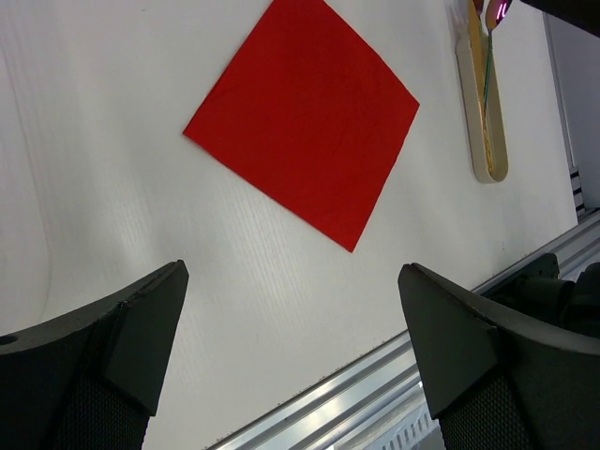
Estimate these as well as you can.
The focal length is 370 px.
Q: The beige oblong tray near x=495, y=173 is how far from the camera? Answer in a sentence.
A: I'd estimate 48.3cm.
Q: what depth is the point at x=286, y=259 at
Answer in a sentence.
A: I'd estimate 34.5cm.
Q: What's the range from the camera to the point at x=499, y=428? Answer in a sentence.
A: It's roughly 8.0cm from the lens.
